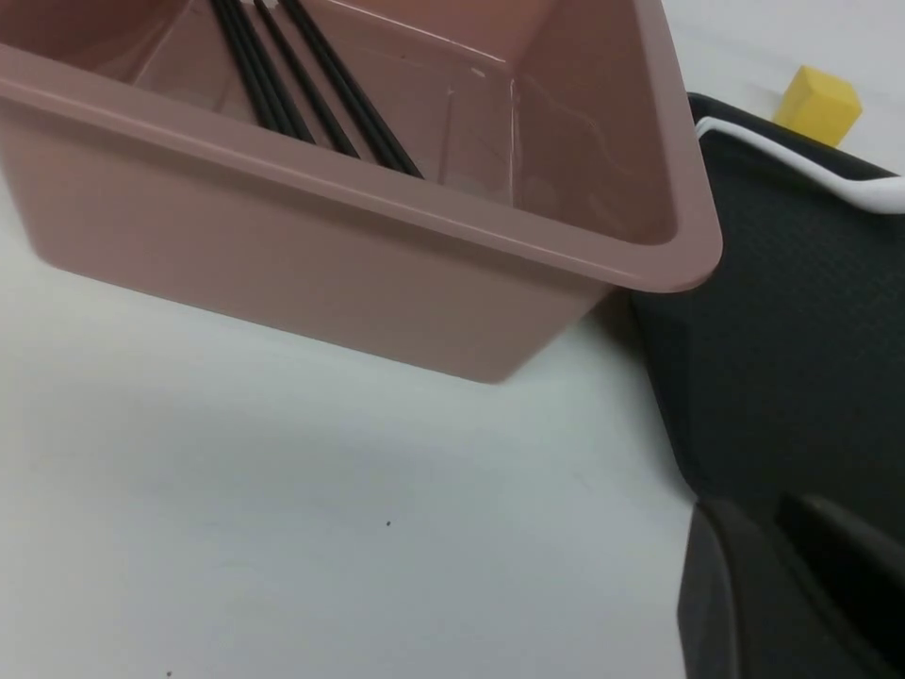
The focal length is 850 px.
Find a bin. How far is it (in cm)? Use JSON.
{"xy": [297, 245], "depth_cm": 23.3}
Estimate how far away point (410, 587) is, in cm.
23.0
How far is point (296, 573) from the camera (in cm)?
22.2
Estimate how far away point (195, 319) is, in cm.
26.6
